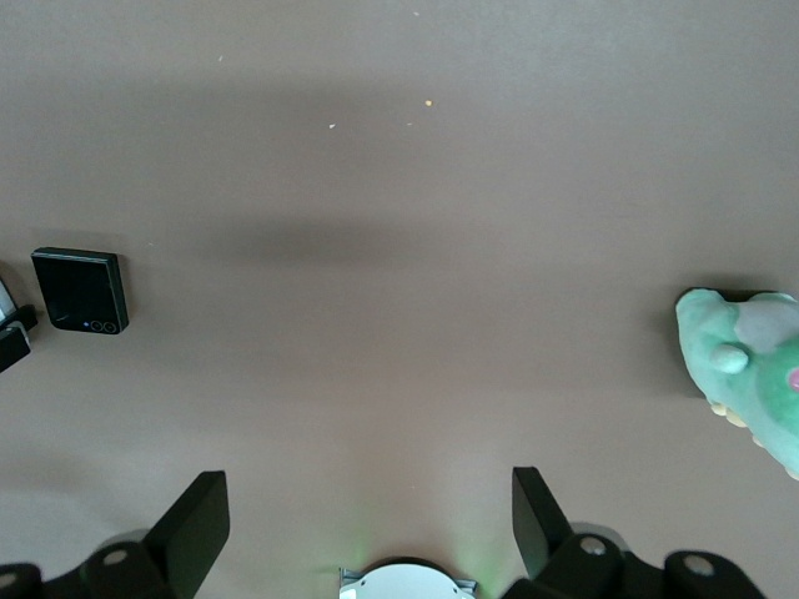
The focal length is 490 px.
Query: Current distance from fingertips to the green plush toy near column 747, row 376 in centimeters? Leave out the unit.
Result: 34.2
